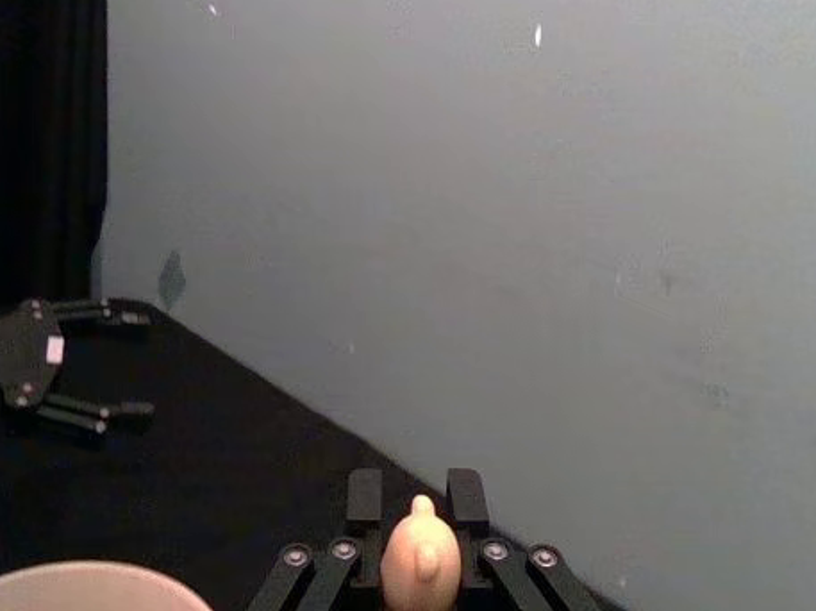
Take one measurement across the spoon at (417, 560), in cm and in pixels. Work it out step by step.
Actual span ≈ 1.5 cm
Endpoints: (381, 560), (461, 560)
Span in pixels = 461 - 381 = 80 px
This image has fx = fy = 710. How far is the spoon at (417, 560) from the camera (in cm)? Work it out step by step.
Depth = focal length × actual span / span in pixels = 710 × 1.5 / 80 = 13.3 cm
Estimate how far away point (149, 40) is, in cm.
87.2
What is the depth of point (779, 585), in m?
0.398
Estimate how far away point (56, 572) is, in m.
0.317
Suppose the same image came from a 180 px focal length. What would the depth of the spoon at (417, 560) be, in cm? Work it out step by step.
Depth = focal length × actual span / span in pixels = 180 × 1.5 / 80 = 3.4 cm
